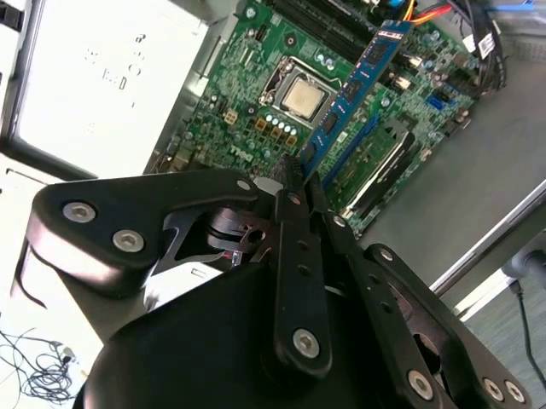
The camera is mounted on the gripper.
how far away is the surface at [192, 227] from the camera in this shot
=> From the viewpoint of this photo, the surface at [192, 227] is 109mm away.
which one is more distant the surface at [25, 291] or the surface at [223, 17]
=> Of the surface at [25, 291] and the surface at [223, 17], the camera is farther from the surface at [223, 17].
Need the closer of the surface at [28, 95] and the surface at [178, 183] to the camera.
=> The surface at [28, 95] and the surface at [178, 183] differ in depth, and the closer of them is the surface at [178, 183].
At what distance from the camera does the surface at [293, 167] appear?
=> Measured from the camera, the surface at [293, 167] is 158mm away.
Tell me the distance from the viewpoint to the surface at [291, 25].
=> The surface at [291, 25] appears at a camera distance of 305mm.
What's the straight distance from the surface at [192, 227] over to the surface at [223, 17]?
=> The surface at [192, 227] and the surface at [223, 17] are 262mm apart.
